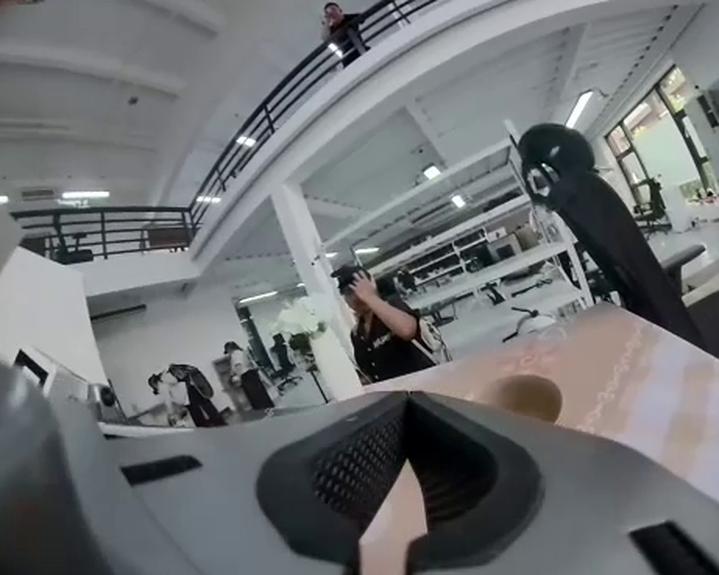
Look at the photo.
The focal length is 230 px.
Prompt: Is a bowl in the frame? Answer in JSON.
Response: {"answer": true}

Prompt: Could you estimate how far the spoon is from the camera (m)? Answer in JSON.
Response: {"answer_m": null}

